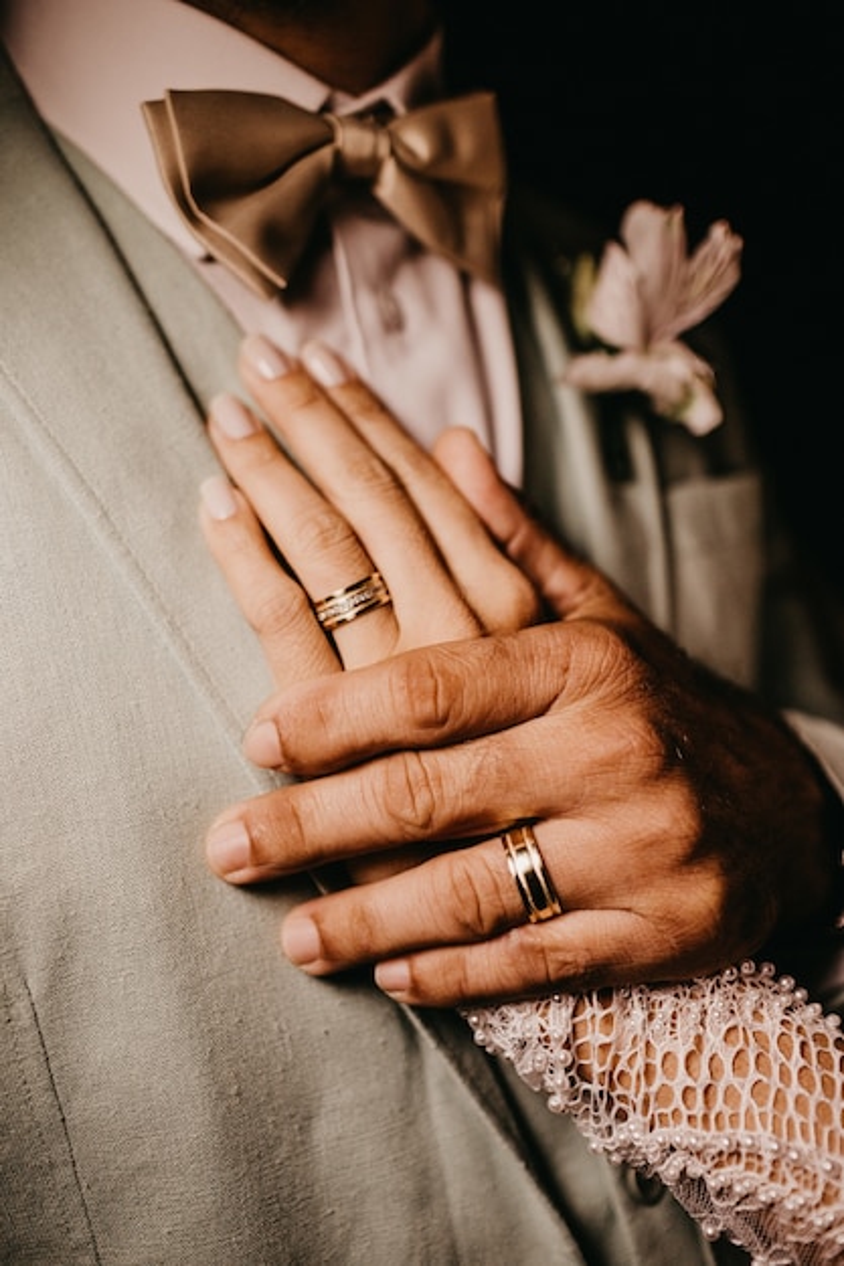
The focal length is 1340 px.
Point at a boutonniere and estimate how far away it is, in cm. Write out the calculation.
Position in the image: (654, 312)
Edges: (654, 411), (664, 207)
Apparent size = sqrt((664 - 654)^2 + (411 - 207)^2) = 204 px
Actual size: about 7.1 cm
Depth = focal length * actual size / apparent size = 1340 * 7.1 / 204 = 46.6 cm
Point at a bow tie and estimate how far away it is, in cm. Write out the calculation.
Position in the image: (310, 156)
Edges: (160, 164), (500, 185)
Apparent size = sqrt((500 - 160)^2 + (185 - 164)^2) = 341 px
Actual size: about 10.2 cm
Depth = focal length * actual size / apparent size = 1340 * 10.2 / 341 = 40.1 cm
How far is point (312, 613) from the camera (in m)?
0.365
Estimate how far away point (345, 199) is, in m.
0.439
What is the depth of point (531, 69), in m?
0.642
